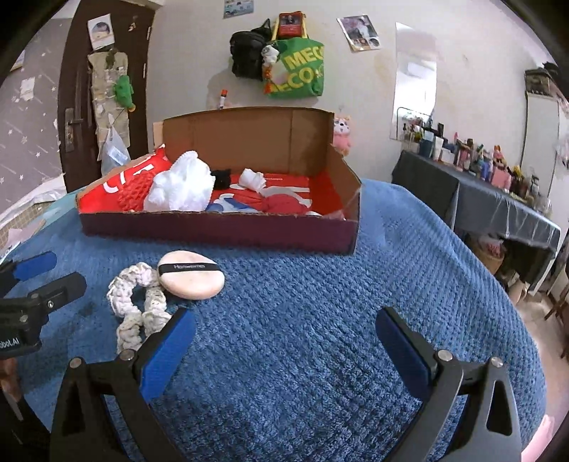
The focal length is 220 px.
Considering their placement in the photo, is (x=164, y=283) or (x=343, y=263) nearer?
(x=164, y=283)

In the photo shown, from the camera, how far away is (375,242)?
9.04 inches

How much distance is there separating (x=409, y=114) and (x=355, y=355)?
1472 mm

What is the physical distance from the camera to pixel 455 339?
0.116m

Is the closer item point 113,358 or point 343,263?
point 113,358

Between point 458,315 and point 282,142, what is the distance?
39.1 centimetres

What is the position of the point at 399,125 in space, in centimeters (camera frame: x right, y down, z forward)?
(71.7, -76.2, 107.4)

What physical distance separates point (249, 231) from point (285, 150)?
26.6 centimetres

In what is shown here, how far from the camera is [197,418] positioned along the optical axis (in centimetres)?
8.0

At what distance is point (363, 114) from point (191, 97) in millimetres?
1135

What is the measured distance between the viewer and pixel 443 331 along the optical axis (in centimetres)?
12.4

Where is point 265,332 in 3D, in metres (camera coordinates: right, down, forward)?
(-0.013, 0.056, 0.134)

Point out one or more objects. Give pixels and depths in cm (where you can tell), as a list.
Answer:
- cream braided rope (137, 306)
- dark door (82, 89)
- dark-clothed side table (498, 199)
- cardboard box (221, 231): 19.7 cm
- red knotted cloth (281, 204): 22.7 cm
- pink powder puff (192, 274): 15.3 cm

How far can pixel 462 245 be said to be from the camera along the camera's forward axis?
0.765 ft

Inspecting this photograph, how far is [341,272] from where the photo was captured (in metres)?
0.186

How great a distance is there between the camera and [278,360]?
0.117 meters

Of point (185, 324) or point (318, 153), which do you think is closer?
point (185, 324)

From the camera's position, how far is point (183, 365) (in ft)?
0.353
